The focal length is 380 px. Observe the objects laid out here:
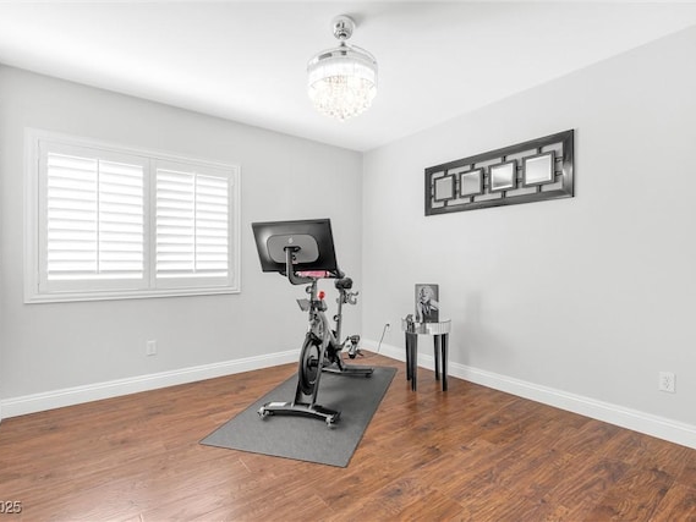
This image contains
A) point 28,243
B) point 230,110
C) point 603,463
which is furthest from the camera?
point 230,110

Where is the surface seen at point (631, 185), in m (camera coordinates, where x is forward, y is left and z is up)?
(2.61, -1.95, 0.52)

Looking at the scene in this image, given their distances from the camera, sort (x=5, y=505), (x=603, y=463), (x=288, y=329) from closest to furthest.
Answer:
(x=5, y=505)
(x=603, y=463)
(x=288, y=329)

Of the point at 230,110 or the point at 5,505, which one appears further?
the point at 230,110

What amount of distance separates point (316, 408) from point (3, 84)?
3.27 metres

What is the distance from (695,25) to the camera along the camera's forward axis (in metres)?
2.34

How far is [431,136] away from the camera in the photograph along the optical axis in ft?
13.2

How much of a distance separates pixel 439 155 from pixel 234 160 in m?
2.13

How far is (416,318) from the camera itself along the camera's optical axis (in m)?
3.49

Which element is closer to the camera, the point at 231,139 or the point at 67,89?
the point at 67,89

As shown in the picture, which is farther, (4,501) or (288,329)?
(288,329)

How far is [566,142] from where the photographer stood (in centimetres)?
292

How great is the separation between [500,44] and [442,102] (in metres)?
0.92

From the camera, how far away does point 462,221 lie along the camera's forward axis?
3713 mm

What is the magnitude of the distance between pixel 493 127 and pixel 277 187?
226 centimetres

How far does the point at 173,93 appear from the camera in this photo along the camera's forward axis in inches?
125

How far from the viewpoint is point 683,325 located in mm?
2404

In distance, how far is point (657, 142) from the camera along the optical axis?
2497 mm

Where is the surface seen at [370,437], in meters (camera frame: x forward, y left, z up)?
(2.44, -0.14, -1.14)

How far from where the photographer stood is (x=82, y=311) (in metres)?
3.00

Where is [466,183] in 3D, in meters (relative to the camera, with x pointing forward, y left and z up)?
(3.66, -1.15, 0.75)

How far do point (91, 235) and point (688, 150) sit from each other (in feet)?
14.0

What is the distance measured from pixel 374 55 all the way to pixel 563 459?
9.27ft
